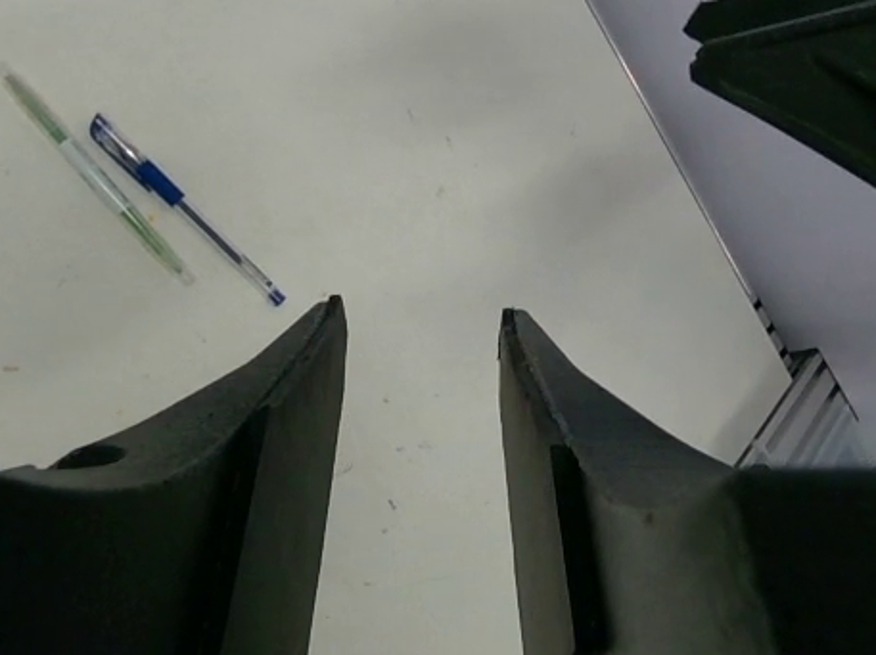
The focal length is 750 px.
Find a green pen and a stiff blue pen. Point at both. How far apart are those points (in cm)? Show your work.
Green pen: at (31, 104), depth ~ 40.6 cm
Stiff blue pen: at (104, 133), depth ~ 42.5 cm
Offset in the image plane ~ 3.4 cm
Depth offset = 42.5 - 40.6 = 1.9 cm
Straight-line distance = sqrt(offset in the image plane**2 + depth offset**2) = sqrt(3.4**2 + 1.9**2) = 3.9 cm
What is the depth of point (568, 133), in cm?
67.7
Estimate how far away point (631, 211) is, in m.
0.699
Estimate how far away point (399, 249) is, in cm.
52.4
